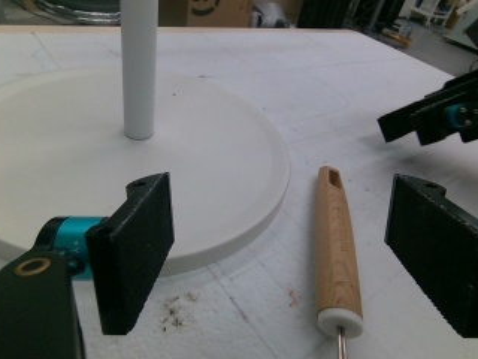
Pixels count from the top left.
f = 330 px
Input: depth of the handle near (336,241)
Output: ~17.1 centimeters
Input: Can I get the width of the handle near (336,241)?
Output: ~1.9 centimeters
